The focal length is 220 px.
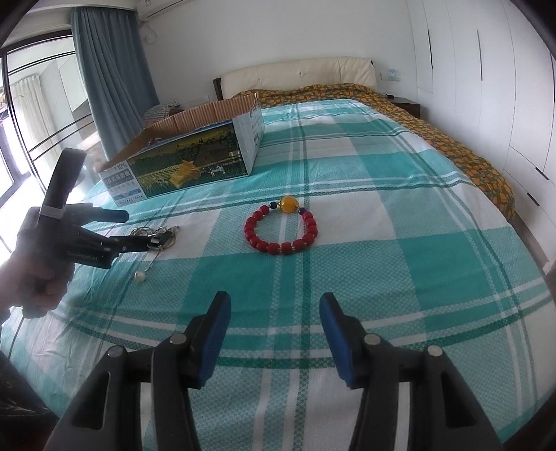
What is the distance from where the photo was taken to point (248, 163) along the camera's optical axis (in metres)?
0.295

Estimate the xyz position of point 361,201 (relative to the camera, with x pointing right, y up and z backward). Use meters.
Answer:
(0.085, 0.025, -0.214)

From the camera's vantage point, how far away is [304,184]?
0.259 metres

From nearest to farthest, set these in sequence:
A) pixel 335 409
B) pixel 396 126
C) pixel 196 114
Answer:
pixel 335 409 < pixel 396 126 < pixel 196 114

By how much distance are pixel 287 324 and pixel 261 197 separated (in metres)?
0.156

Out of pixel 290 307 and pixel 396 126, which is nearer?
pixel 290 307

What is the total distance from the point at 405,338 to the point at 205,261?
0.170 metres

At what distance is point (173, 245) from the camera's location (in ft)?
0.714

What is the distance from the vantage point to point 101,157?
1815mm

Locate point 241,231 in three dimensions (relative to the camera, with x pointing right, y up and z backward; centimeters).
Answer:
(-3.5, -0.6, -21.2)

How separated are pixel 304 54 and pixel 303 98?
2.082 ft

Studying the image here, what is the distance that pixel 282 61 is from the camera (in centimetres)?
189.6

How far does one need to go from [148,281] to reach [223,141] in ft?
0.628

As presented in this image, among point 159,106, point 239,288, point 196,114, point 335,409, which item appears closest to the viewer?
point 335,409

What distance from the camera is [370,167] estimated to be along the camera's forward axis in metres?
0.265

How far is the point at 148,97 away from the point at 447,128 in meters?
3.386

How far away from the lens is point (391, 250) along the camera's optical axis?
160 mm

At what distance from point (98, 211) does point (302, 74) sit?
230.4 cm

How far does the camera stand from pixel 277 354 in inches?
4.62

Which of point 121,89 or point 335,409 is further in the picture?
point 121,89

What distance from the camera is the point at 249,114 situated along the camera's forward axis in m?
0.275

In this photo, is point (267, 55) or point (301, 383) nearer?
point (301, 383)

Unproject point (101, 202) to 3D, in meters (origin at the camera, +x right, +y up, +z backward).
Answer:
(-0.408, 0.060, -0.394)
